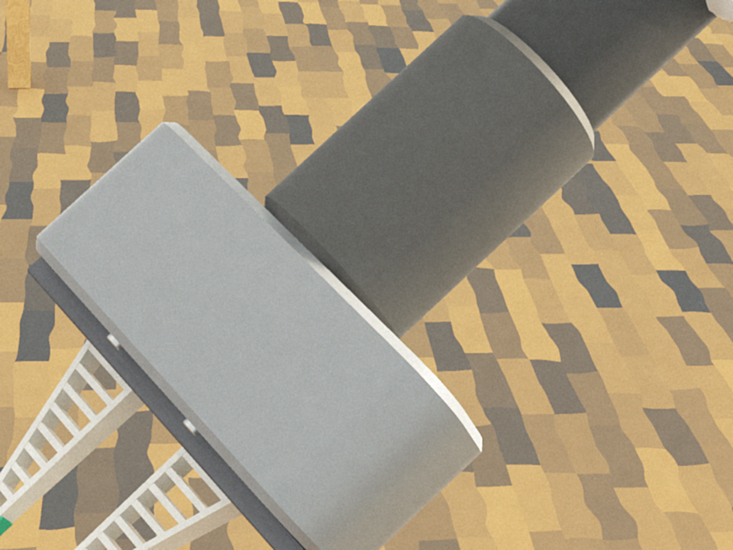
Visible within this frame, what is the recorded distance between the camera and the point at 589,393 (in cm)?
276.1

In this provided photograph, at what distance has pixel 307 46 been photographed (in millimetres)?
4133

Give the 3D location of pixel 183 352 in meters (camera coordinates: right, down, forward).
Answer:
(-0.046, 0.019, 0.457)

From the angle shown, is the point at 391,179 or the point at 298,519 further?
the point at 391,179

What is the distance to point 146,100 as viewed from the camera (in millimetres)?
3766

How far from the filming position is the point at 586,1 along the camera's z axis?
47.3 cm

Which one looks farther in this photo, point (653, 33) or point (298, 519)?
point (653, 33)

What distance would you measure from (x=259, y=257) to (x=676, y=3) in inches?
5.02

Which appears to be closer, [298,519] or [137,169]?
[298,519]

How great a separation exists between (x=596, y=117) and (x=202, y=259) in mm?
110

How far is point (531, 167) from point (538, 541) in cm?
197.3

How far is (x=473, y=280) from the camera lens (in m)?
3.09

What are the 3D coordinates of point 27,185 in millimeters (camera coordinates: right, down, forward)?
(-620, -164, 3342)

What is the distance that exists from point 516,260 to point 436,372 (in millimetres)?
442

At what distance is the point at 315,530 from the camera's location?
0.43m

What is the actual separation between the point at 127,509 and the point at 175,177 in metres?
0.09

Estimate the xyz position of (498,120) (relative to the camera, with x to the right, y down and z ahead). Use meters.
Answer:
(0.033, -0.039, 0.464)

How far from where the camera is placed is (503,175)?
18.35 inches

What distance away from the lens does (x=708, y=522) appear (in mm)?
2460

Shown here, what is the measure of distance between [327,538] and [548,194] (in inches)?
4.37

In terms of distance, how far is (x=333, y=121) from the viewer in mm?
3718
